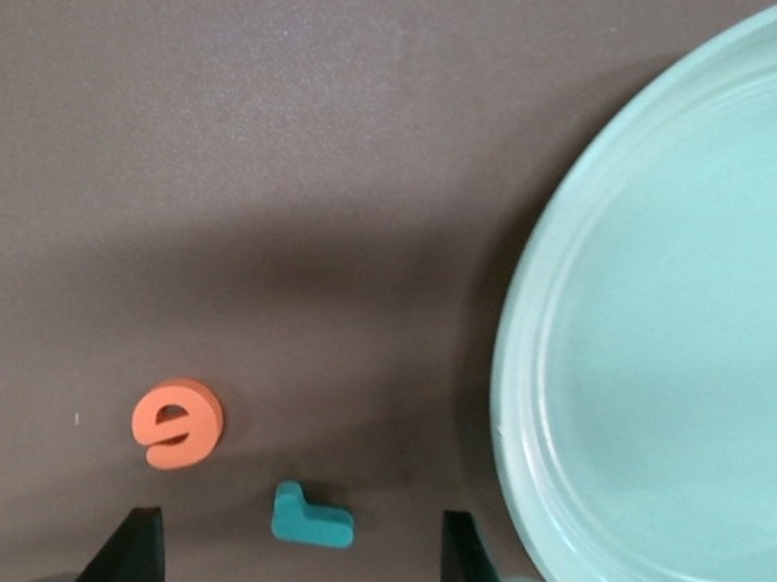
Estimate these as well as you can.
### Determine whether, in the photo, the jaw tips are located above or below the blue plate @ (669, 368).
below

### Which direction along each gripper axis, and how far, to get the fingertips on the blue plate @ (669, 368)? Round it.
0.11 meters right, then 0.04 meters up, then 0.02 meters forward

